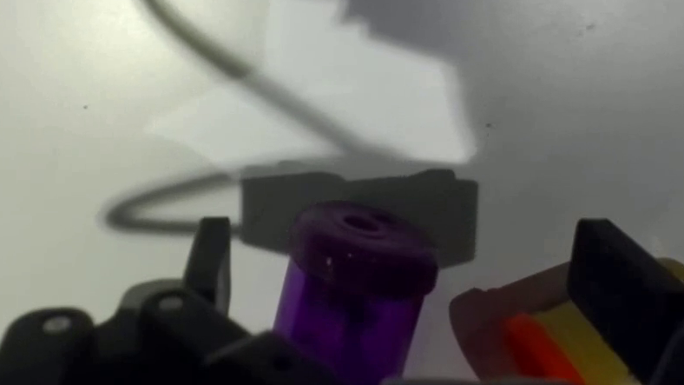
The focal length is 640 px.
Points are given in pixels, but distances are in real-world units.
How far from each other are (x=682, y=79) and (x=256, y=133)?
0.449 ft

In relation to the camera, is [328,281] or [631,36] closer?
[328,281]

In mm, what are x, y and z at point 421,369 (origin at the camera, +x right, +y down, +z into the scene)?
(28, 64, 238)

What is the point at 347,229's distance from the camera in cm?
19.1

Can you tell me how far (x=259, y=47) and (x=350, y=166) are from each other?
0.050m

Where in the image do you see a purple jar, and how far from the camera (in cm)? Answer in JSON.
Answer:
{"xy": [356, 301], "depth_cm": 18.5}

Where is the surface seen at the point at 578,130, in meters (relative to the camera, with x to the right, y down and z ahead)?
(0.076, -0.020, 0.214)

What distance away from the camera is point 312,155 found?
0.212 m

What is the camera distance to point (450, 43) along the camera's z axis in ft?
0.668

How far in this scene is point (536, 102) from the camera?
0.692 feet

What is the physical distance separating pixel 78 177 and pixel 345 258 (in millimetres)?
98

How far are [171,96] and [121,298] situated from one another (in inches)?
2.96

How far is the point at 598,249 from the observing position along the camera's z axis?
0.502 ft

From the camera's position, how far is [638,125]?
0.705ft

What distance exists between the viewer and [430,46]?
0.667 ft

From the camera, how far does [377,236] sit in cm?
19.0

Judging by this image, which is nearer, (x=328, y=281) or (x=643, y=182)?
(x=328, y=281)

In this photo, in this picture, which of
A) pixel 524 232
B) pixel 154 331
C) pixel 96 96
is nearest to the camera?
pixel 154 331
